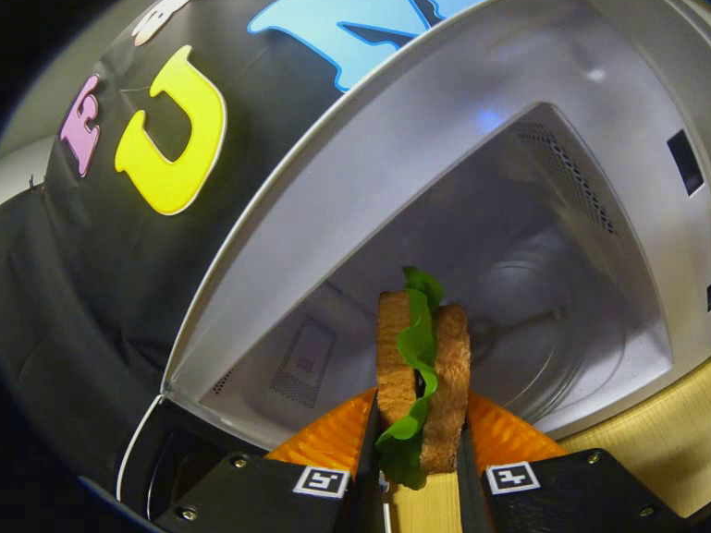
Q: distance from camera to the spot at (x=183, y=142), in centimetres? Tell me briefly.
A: The spot at (x=183, y=142) sits 41.3 centimetres from the camera.
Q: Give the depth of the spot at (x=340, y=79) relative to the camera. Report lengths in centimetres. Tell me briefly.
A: From where the picture was taken, the spot at (x=340, y=79) is about 34.4 centimetres away.
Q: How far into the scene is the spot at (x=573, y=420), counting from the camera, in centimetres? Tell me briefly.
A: The camera is separated from the spot at (x=573, y=420) by 11.7 centimetres.
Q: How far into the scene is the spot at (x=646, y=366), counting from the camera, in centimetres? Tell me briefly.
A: From where the picture was taken, the spot at (x=646, y=366) is about 9.5 centimetres away.
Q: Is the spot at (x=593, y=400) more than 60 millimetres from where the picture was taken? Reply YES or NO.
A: YES.
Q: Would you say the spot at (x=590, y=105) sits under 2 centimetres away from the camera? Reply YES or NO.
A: NO.
